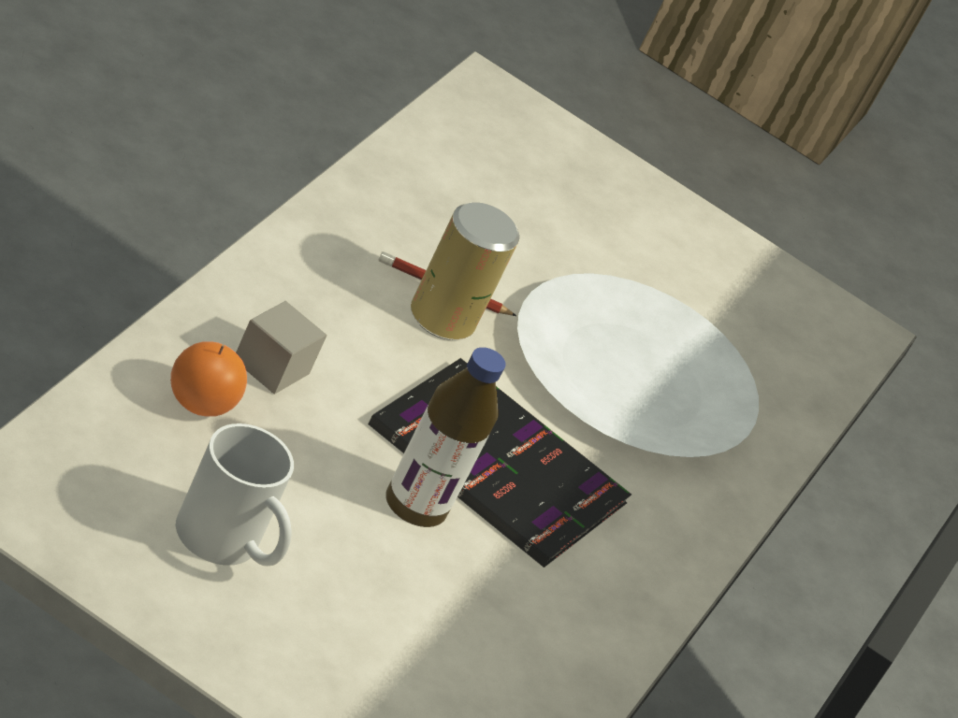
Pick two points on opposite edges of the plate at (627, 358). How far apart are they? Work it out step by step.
True size ~ 24.9 cm
Edge pixels: (526, 298), (749, 432)
Apparent size = sqrt((749 - 526)**2 + (432 - 298)**2) = 260 px
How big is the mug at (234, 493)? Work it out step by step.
True size ~ 11.6 cm
Edge pixels: (232, 564), (237, 424)
Apparent size = sqrt((237 - 232)**2 + (564 - 424)**2) = 140 px
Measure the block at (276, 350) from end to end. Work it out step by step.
True size ~ 7.0 cm
Edge pixels: (254, 377), (304, 317)
Apparent size = sqrt((304 - 254)**2 + (377 - 317)**2) = 78 px
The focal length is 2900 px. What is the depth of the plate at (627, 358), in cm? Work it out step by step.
Distance from the camera = focal length * true size / apparent size = 2900 * 24.9 / 260 = 277.7 cm
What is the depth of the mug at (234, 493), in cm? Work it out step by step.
Distance from the camera = focal length * true size / apparent size = 2900 * 11.6 / 140 = 240.3 cm
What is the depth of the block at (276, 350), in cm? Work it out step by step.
Distance from the camera = focal length * true size / apparent size = 2900 * 7.0 / 78 = 260.3 cm
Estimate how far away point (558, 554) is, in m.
2.555
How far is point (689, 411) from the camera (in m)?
2.773
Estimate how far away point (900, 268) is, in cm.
426.5
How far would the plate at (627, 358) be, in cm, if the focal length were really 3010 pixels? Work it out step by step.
Distance from the camera = focal length * true size / apparent size = 3010 * 24.9 / 260 = 288.3 cm
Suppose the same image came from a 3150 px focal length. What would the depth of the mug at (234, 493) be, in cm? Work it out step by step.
Distance from the camera = focal length * true size / apparent size = 3150 * 11.6 / 140 = 261.0 cm
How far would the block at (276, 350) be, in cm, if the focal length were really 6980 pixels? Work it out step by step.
Distance from the camera = focal length * true size / apparent size = 6980 * 7.0 / 78 = 626.4 cm
